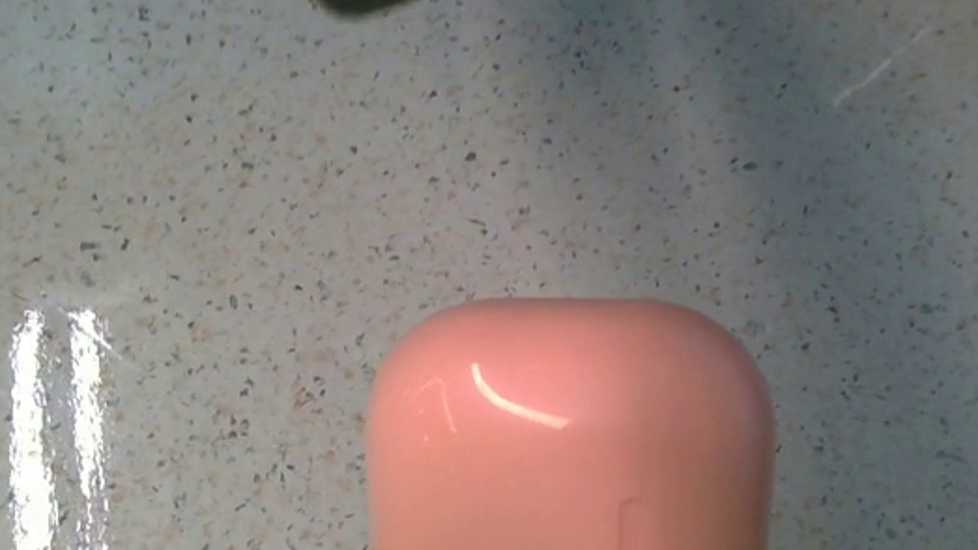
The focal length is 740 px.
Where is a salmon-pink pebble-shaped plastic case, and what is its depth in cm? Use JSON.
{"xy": [569, 453], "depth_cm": 7.1}
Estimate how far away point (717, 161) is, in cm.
27.5
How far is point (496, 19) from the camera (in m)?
0.28
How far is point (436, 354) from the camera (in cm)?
7.6
